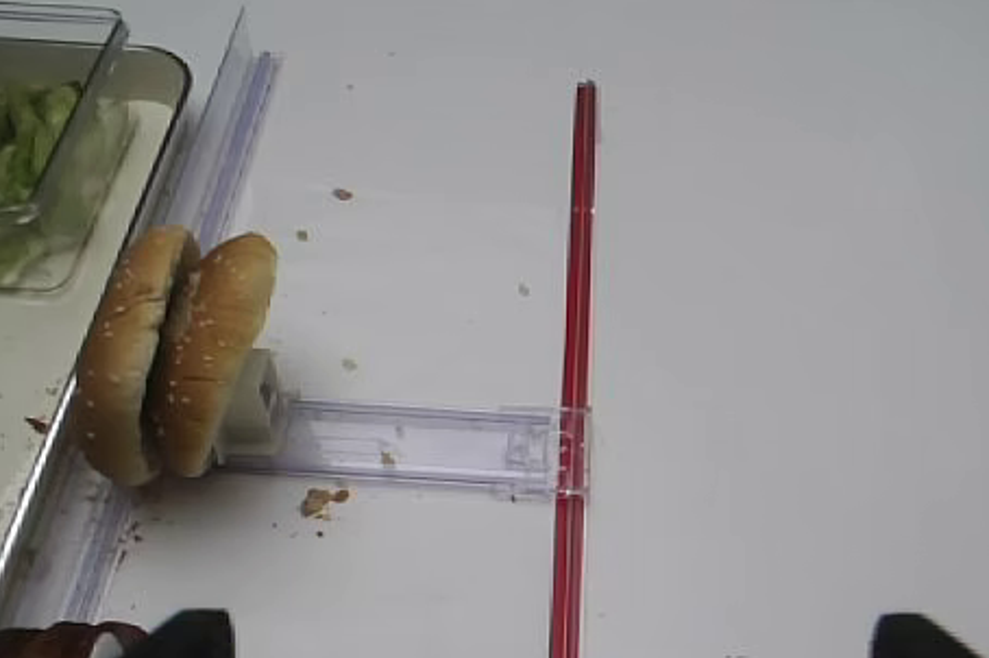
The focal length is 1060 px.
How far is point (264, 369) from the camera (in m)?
0.376
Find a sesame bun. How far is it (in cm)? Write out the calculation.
Position in the image: (216, 314)
Edge pixels: (166, 468), (243, 236)
Apparent size = √((243 - 166)² + (468 - 236)²) = 244 px
Physical size ≈ 8.1 cm
Depth = focal length · physical size / apparent size = 1060 · 8.1 / 244 = 35.2 cm
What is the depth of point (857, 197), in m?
0.509
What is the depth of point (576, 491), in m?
0.402
